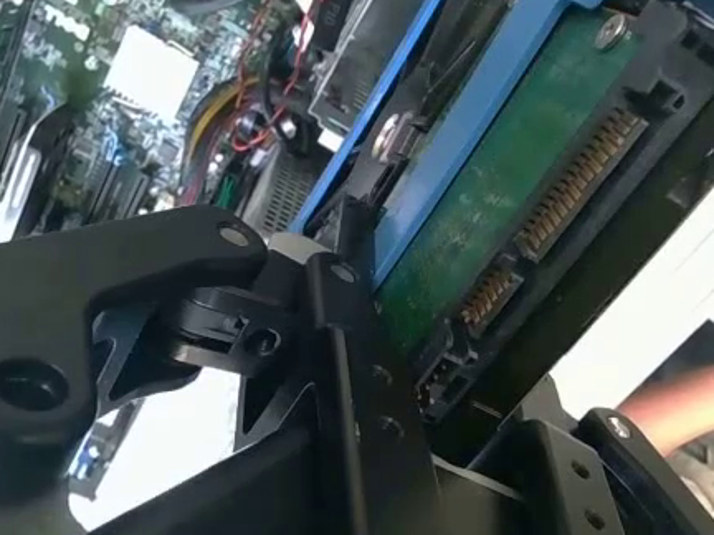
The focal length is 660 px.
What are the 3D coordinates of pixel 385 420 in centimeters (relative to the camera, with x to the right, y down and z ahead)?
(0.4, 1.9, 8.2)

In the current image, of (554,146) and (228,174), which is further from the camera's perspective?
(228,174)

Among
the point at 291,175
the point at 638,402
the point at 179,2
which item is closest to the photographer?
the point at 179,2

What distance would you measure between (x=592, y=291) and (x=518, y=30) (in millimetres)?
51

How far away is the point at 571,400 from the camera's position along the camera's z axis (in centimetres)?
55.3

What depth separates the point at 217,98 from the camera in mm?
355

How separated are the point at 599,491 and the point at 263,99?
31.0 centimetres

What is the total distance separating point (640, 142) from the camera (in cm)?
9.0

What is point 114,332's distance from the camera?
96 mm

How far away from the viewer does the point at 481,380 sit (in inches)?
4.28

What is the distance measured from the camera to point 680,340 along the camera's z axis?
519 millimetres

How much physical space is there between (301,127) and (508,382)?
0.993 ft

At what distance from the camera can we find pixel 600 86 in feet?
0.307

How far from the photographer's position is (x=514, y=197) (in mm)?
104

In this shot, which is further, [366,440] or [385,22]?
[385,22]

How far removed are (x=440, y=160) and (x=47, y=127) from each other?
0.314m

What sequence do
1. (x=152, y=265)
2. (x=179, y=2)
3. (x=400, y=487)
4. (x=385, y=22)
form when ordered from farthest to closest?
(x=385, y=22) → (x=179, y=2) → (x=152, y=265) → (x=400, y=487)

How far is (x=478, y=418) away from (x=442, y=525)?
0.137 ft

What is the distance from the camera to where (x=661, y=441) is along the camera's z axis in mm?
686

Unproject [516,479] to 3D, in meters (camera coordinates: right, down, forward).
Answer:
(0.024, 0.032, 0.097)

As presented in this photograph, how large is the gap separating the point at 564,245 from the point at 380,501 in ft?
0.163

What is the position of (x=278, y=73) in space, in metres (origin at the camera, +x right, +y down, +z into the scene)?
(-0.043, -0.107, 0.364)

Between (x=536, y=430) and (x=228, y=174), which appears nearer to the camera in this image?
(x=536, y=430)
